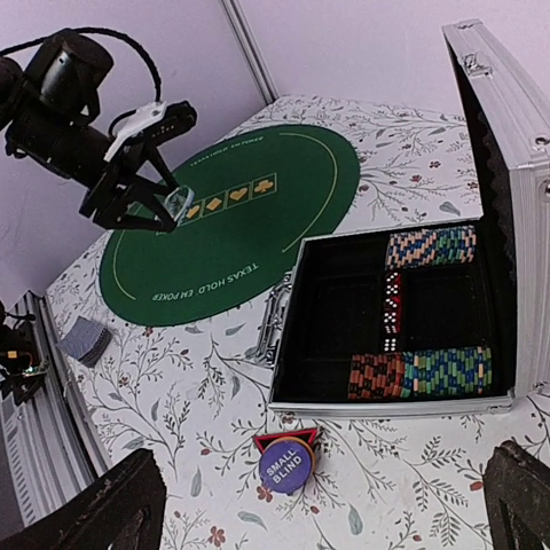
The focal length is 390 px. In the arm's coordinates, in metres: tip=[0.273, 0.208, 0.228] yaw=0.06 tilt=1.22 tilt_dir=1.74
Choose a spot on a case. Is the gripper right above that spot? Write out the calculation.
Case: pixel (504, 303)
Where the gripper would land: (409, 532)
Error right in the image ≈ 0.109 m
Error up in the image ≈ 0.162 m
Image right, in the arm's axes = (cos(yaw), sin(yaw)) = (cos(0.06), sin(0.06)) = (0.998, 0.060)
Image up, in the arm's axes = (-sin(yaw), cos(yaw)) = (-0.060, 0.998)
Move = error right × image right + error up × image up = 0.109 × (0.998, 0.060) + 0.162 × (-0.060, 0.998) = (0.099, 0.168) m
Target = tip + move = (0.273, 0.208) + (0.099, 0.168) = (0.372, 0.376) m
Distance to move = √(0.099² + 0.168²) = 0.195 m
Lined up (within 0.02 m)? 0.195 ≥ 0.02, so no
